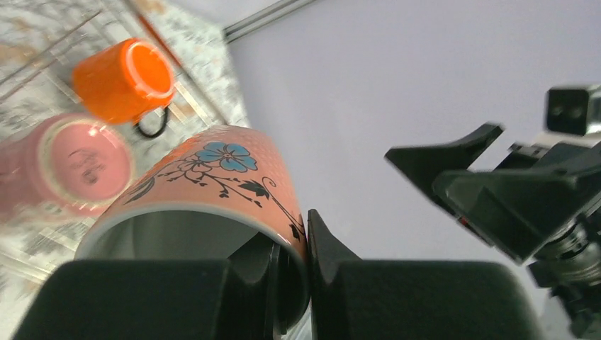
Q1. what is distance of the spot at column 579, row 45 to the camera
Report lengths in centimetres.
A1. 58.6 cm or so.

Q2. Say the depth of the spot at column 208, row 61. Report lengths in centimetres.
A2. 68.8 cm from the camera.

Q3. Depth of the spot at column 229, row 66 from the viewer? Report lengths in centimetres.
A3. Around 77.1 cm.

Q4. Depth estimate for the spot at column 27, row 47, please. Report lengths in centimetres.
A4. Roughly 35.4 cm.

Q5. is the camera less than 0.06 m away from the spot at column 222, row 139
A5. No

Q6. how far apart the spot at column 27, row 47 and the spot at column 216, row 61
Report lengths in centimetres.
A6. Estimated: 40.1 cm.

